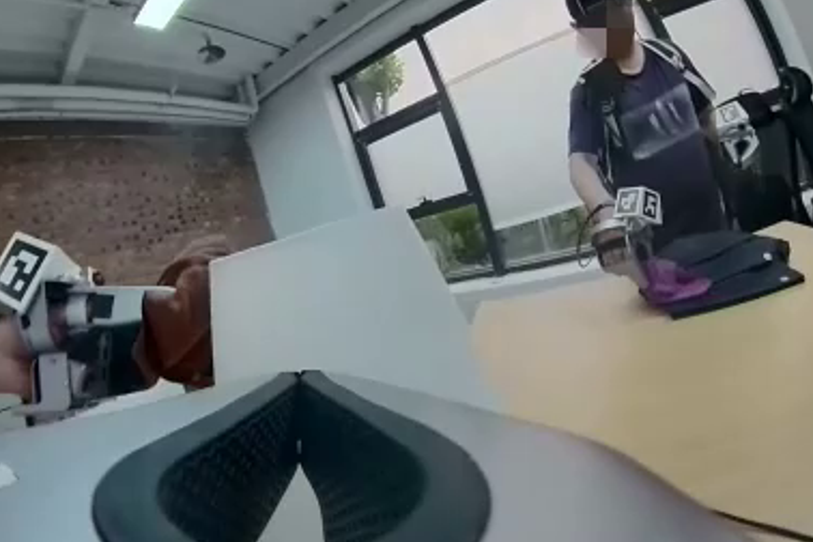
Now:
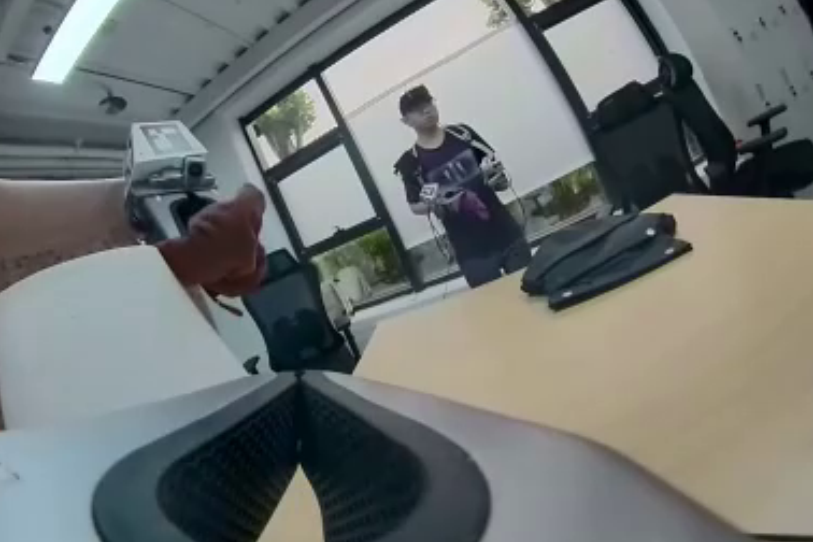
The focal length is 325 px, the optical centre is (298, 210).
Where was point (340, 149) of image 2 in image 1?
[437, 117]
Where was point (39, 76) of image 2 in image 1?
[140, 22]
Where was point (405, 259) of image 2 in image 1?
[491, 239]
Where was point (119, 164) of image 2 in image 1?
[211, 113]
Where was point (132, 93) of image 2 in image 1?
[229, 43]
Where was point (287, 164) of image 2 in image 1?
[378, 127]
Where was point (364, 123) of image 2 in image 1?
[464, 92]
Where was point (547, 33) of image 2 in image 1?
[666, 21]
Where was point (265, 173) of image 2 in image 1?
[355, 134]
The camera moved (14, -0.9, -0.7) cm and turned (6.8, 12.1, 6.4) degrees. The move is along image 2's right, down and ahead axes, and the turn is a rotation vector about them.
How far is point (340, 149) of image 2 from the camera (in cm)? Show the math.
Same point in image 1: (437, 117)
Lens distortion: too large to triangulate
Depth ≈ 282.6 cm
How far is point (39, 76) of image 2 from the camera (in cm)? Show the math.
Same point in image 1: (140, 22)
Lens distortion: too large to triangulate
Depth ≈ 148.3 cm
